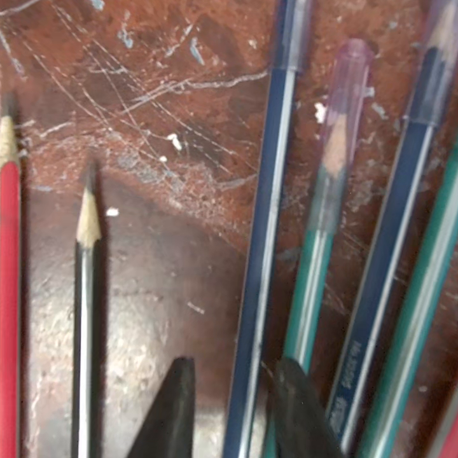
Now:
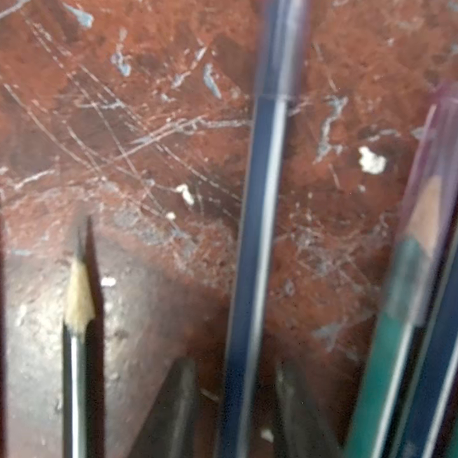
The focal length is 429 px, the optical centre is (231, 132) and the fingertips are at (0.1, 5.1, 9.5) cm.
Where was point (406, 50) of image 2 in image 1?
[351, 25]
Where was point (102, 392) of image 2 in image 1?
[106, 301]
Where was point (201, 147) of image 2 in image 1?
[188, 103]
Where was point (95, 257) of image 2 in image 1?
[102, 193]
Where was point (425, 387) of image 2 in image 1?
[367, 297]
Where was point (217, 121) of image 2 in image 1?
[200, 83]
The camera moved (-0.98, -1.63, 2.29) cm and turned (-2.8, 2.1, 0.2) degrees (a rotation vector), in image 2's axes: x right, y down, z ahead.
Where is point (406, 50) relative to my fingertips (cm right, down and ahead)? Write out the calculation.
Same point in image 1: (351, 25)
Lens distortion: small
Corrected for the turn = (351, 25) rotated by (2.8, -2.1, -0.2) degrees = (335, 3)
Shift in x = 335 - 406 = -71 px
Pixels from centre = 335 - 231 = 104 px
Depth = (focal length * move right - pixels from centre * move ahead) / shift = (429 * (-0.98) - 104 * 2.29) / (-71) = (-420.42 - 238.16) / (-71) = -658.58 / (-71) = 9.3 cm
Right of the camera = (x - centre x) * depth / focal length = (406 - 231) * 9.3 / 429 = 3.8 cm
Down from the camera = (y - centre y) * depth / focal length = (50 - 132) * 9.3 / 429 = -1.8 cm
From the fingertips = (right, down, depth) - fingertips = (3.8, -1.8, 9.3) - (0.1, 5.1, 9.5) = (3.7, -6.9, -0.2) cm
Would closing now pinch that exact spot? no
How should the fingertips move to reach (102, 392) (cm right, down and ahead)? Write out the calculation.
Same point in image 1: (106, 301)
Lens distortion: small
Corrected for the turn = (106, 301) rotated by (2.8, -2.1, -0.2) degrees = (92, 279)
Shift in y = 279 - 392 = -113 px
Pixels from centre = 279 - 132 = 147 px
Depth = (focal length * move down - pixels from centre * move ahead) / shift = (429 * (-1.63) - 147 * 2.29) / (-113) = (-699.27 - 336.63) / (-113) = -1035.9 / (-113) = 9.2 cm
Right of the camera: about -2.8 cm
Down from the camera: about 5.2 cm
From the fingertips = (right, down, depth) - fingertips = (-2.8, 5.2, 9.2) - (0.1, 5.1, 9.5) = (-2.9, 0.1, -0.3) cm
Would closing now pinch that exact spot? maybe
